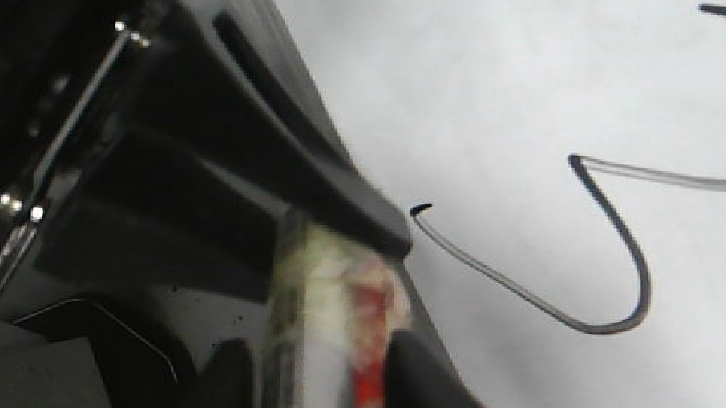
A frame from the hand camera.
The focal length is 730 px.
How should the TCP move, along its own three axes, to reach the whiteboard at x=488, y=5? No need to be exact. Reply in plain English.
=> Travel 0.05 m right, 0.05 m up and 0.14 m forward.
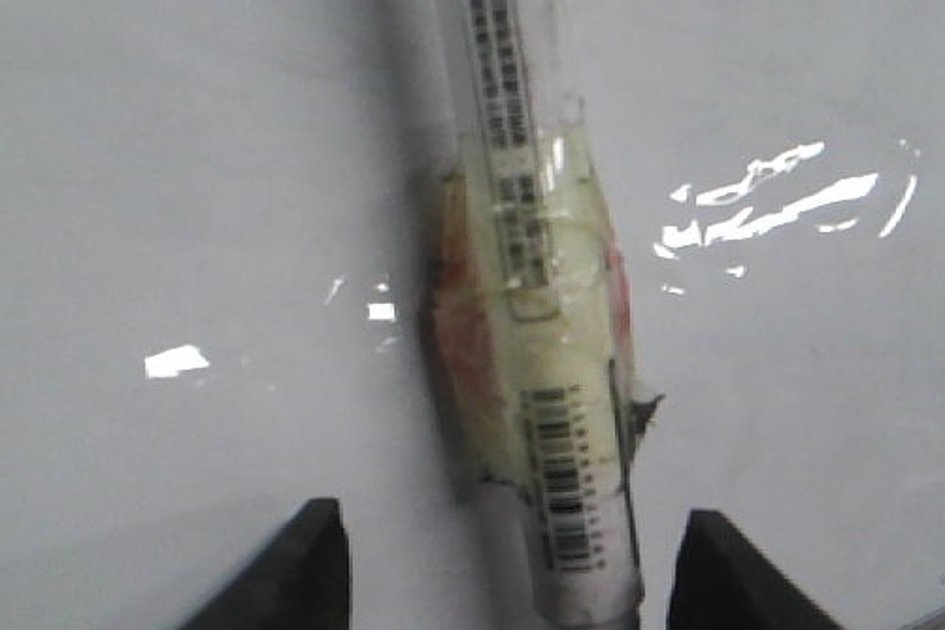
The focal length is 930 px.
How should the TCP move, along its own three axes, to reach the whiteboard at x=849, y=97? No need to be exact. Reply in plain English.
=> Travel 0.06 m right, 0.05 m up and 0.07 m forward.
